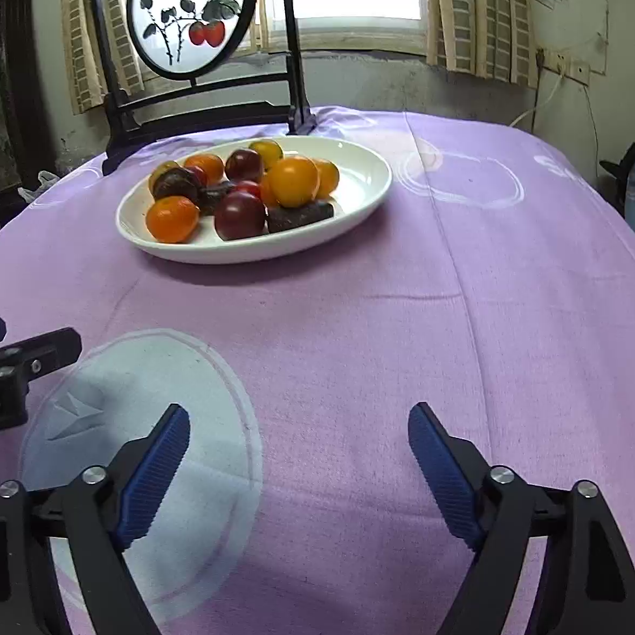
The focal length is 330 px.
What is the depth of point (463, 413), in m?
0.144
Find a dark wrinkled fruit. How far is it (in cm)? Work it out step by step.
Pixel: (281, 219)
Edge pixels: (268, 221), (334, 210)
Apparent size = √((334 - 268)² + (221 - 210)²) = 67 px
Actual size ≈ 4.6 cm
Depth = focal length · actual size / apparent size = 330 · 4.6 / 67 = 22.7 cm
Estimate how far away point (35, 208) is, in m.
0.394
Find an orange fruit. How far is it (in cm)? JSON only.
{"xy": [173, 216], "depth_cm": 23.4}
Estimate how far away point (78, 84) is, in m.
0.756
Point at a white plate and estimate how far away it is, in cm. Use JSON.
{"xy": [365, 172], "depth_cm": 29.8}
